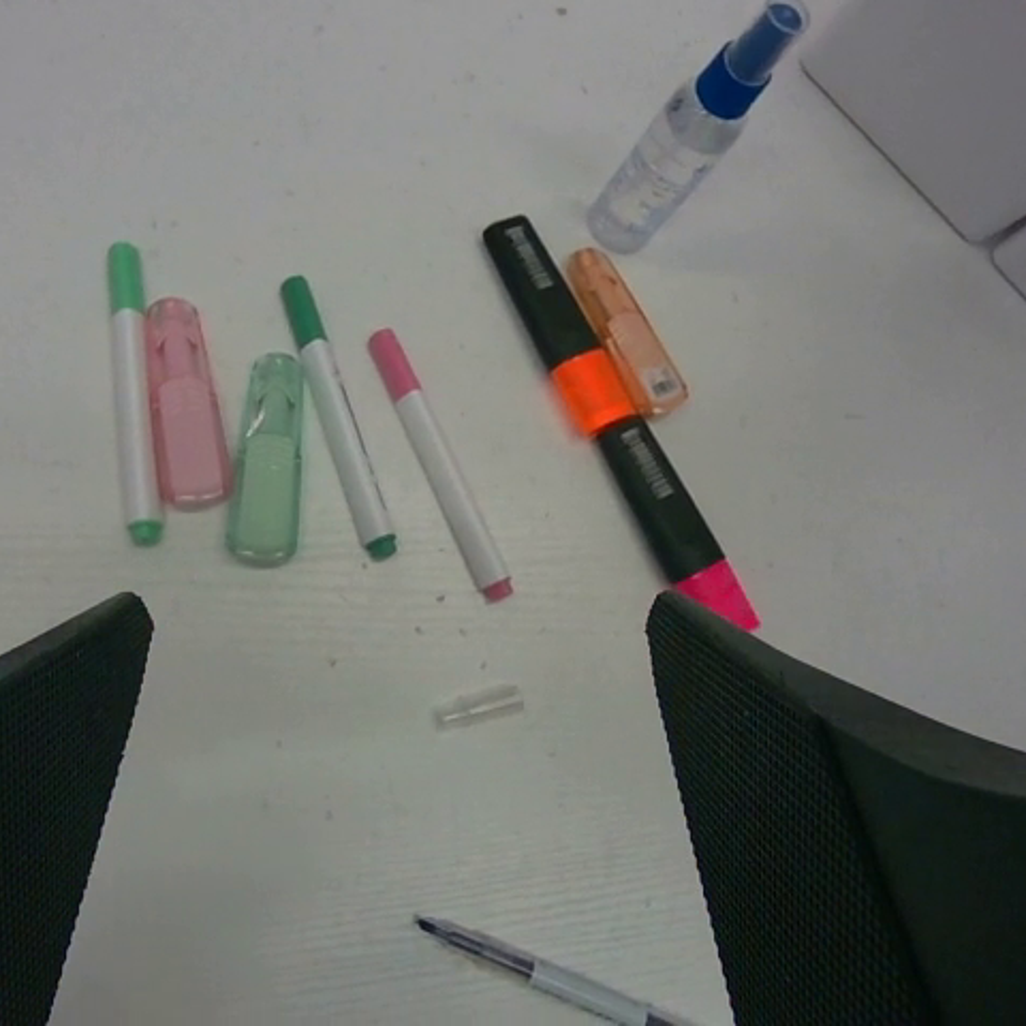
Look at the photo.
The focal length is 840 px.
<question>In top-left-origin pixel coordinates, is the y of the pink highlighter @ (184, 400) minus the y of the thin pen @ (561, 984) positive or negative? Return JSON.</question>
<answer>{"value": "negative"}</answer>
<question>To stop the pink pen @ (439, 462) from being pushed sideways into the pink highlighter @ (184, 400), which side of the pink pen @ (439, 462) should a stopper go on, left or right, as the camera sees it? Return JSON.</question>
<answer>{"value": "left"}</answer>
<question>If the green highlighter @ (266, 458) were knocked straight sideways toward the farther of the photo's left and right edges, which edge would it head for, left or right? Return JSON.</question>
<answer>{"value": "right"}</answer>
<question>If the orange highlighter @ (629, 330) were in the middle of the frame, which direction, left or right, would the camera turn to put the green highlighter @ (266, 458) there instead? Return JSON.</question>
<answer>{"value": "left"}</answer>
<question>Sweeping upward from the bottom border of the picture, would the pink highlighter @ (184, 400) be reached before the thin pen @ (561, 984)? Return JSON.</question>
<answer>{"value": "no"}</answer>
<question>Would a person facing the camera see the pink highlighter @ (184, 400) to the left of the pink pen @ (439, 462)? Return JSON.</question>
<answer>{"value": "no"}</answer>
